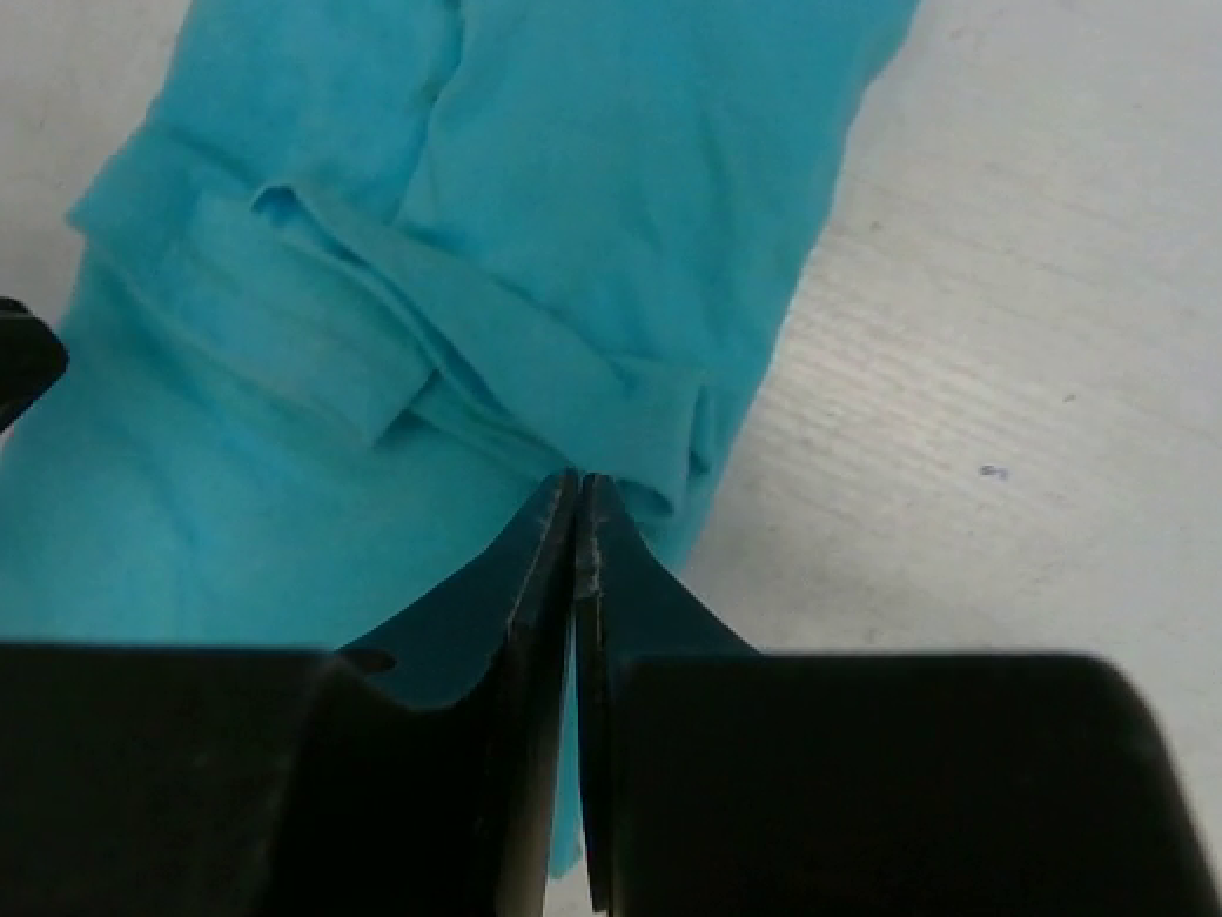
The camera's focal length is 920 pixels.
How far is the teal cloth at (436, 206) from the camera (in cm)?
24.5
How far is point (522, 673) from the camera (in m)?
0.077
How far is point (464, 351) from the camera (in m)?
0.212
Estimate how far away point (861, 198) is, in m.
0.244
